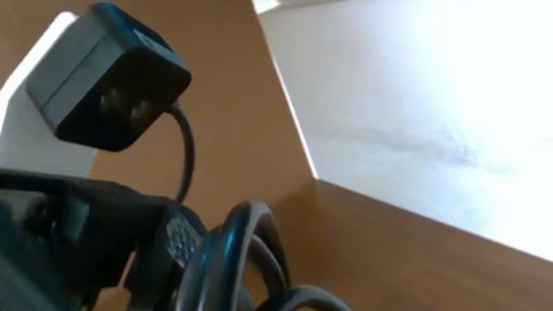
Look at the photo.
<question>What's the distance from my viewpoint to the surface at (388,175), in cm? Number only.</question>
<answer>92.8</answer>
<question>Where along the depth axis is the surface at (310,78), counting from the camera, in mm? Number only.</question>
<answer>997</answer>
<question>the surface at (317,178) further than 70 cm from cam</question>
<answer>yes</answer>
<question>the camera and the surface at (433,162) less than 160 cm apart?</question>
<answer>yes</answer>
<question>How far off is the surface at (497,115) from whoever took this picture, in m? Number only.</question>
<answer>0.687</answer>
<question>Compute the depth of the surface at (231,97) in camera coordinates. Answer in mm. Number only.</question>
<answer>1031</answer>
